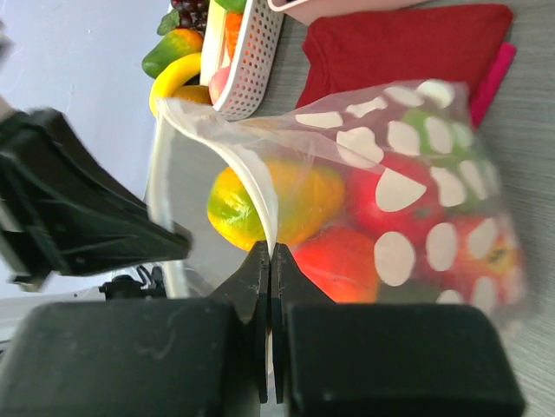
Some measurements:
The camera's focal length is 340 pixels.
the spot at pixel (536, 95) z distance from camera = 29 centimetres.
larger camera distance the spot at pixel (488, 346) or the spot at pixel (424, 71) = The spot at pixel (424, 71).
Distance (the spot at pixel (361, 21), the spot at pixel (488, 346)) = 42 centimetres.
